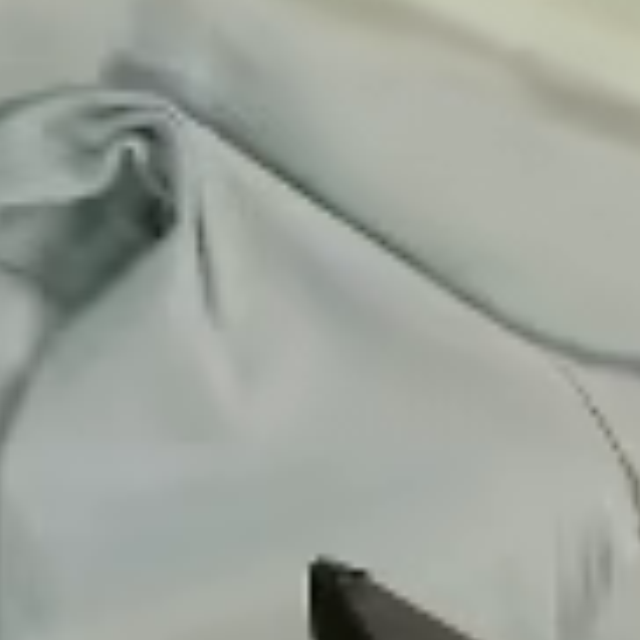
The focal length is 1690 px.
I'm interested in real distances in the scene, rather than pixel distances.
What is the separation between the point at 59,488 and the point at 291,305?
6.7 centimetres

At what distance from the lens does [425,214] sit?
399mm

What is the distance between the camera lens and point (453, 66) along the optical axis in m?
0.39

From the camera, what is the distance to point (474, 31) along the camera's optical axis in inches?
15.44

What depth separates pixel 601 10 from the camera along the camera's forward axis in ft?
1.36

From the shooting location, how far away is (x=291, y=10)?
1.185ft

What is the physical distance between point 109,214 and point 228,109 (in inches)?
1.36

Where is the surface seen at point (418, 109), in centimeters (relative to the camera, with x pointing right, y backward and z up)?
(2.2, -38.9, 4.8)

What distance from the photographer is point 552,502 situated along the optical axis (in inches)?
17.50

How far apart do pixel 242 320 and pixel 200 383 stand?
0.02 m

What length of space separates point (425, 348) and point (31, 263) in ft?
0.35

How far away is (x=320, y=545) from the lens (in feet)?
1.32

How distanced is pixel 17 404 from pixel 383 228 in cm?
9.6

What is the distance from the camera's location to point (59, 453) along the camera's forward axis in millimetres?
358

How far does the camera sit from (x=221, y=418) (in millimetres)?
380

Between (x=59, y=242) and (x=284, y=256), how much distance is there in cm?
5.6

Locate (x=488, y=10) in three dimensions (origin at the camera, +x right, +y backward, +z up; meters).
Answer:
(0.038, -0.393, 0.070)

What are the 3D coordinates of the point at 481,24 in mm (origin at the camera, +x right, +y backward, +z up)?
(36, -393, 67)
